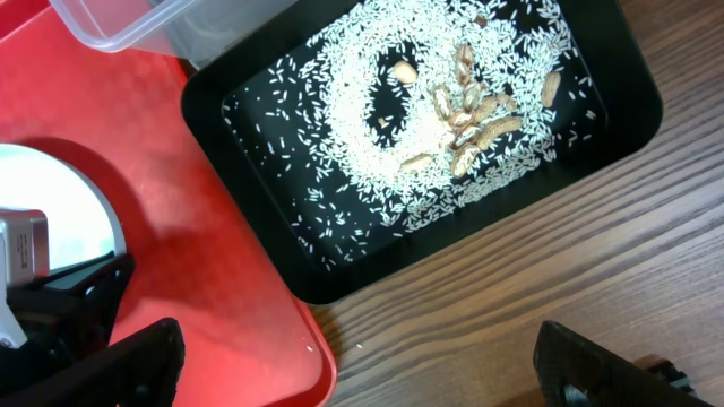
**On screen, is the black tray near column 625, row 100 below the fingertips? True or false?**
False.

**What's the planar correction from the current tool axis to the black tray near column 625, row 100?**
Move 17.4 centimeters to the right and 3.4 centimeters up.

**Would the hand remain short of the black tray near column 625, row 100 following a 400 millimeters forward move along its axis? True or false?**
False

